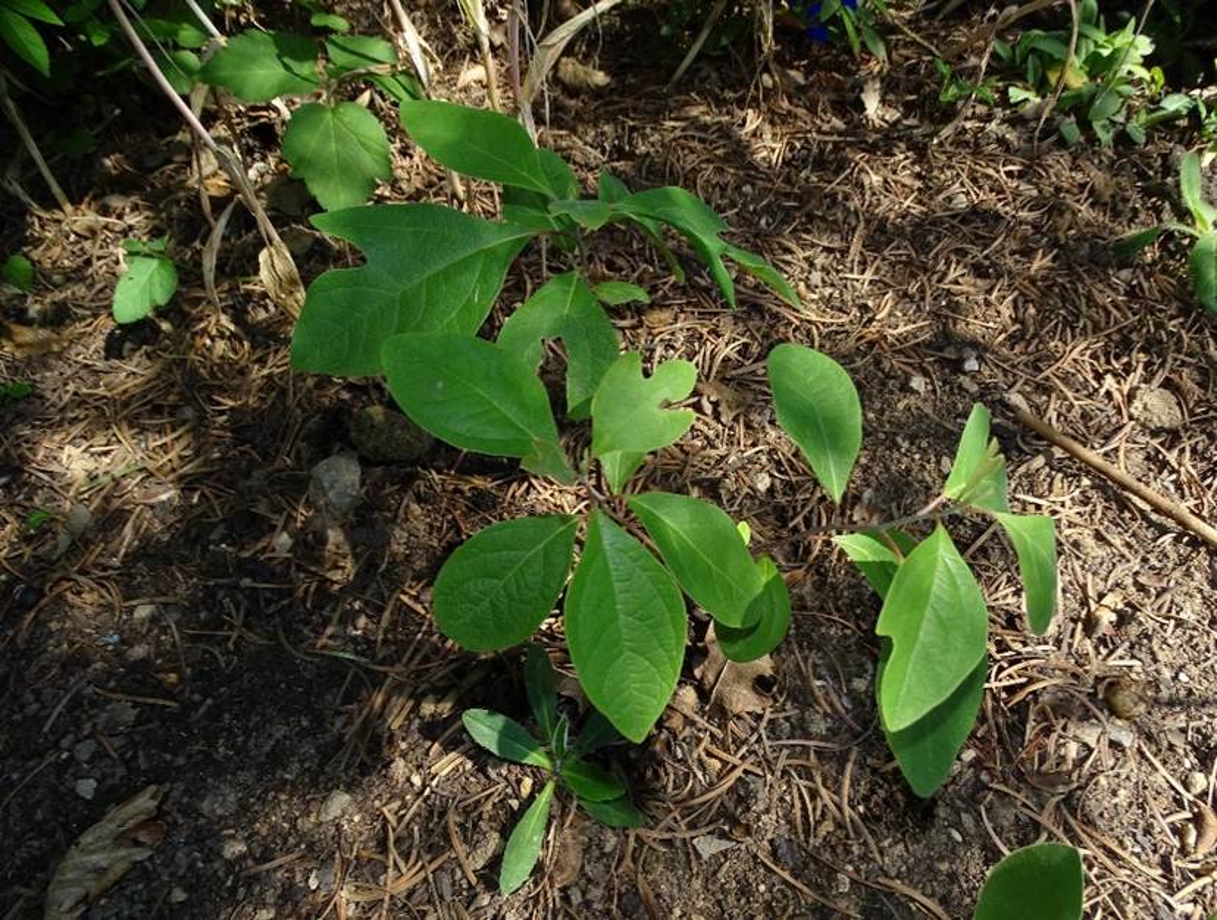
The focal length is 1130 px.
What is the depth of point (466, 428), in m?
0.481
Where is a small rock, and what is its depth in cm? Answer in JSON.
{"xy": [387, 435], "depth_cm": 66.3}
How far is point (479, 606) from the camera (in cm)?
48.7
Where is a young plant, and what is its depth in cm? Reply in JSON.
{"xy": [942, 601], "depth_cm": 48.2}
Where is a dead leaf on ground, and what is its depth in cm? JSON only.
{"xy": [735, 679], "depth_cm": 60.8}
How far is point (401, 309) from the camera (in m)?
0.520
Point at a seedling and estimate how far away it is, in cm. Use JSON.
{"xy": [553, 763], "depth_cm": 57.0}
